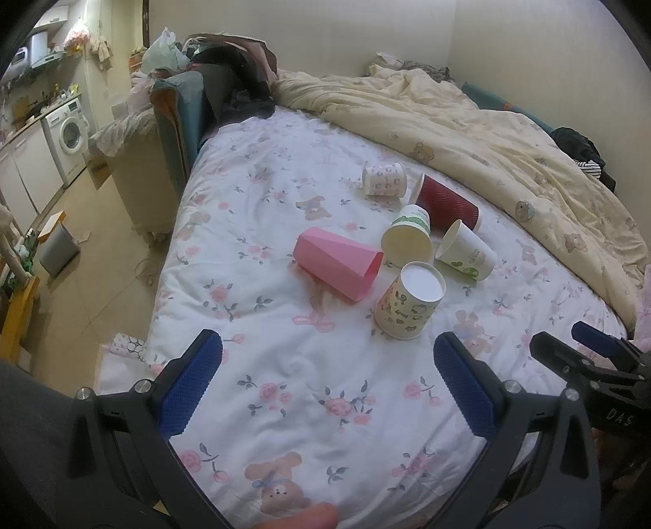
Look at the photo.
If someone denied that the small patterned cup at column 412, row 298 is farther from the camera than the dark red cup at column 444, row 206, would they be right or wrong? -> right
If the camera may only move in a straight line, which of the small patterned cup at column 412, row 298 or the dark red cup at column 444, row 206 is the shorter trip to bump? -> the small patterned cup
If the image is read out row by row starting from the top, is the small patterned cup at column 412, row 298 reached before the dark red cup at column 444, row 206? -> no
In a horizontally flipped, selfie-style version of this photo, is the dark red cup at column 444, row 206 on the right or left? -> left
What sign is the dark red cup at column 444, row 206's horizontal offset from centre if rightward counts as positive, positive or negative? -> positive
